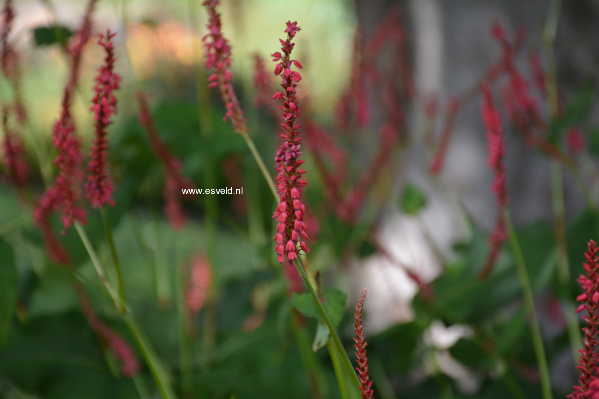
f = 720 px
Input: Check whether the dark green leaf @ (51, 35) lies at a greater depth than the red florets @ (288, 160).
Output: Yes
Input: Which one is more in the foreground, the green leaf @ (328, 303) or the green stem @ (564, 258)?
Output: Closer: the green leaf
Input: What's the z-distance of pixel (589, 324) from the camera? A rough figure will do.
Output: Looks like 24cm.
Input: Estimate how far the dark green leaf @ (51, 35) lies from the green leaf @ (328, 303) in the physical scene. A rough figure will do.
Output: Around 28cm, point to point.
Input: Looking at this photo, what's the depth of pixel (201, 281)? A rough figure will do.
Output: Estimated at 56cm.
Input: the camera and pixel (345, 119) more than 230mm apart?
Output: Yes
